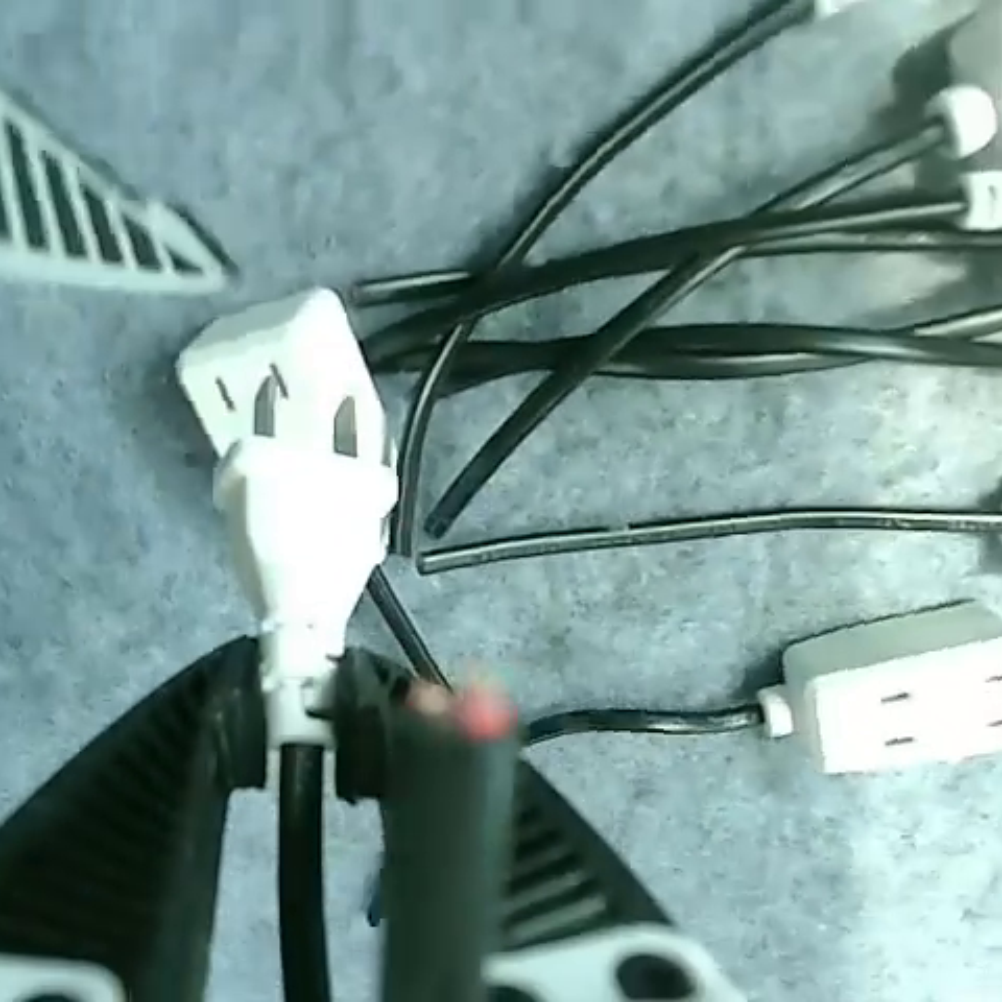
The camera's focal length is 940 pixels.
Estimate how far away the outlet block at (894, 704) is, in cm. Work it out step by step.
Physical size ~ 3.3 cm
Edge pixels: (877, 621), (908, 766)
Apparent size = sqrt((908 - 877)**2 + (766 - 621)**2) = 148 px
Distance from the camera = focal length * physical size / apparent size = 940 * 3.3 / 148 = 21.0 cm
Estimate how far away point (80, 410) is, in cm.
19.6
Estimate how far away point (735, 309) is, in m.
0.190
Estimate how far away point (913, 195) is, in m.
0.162
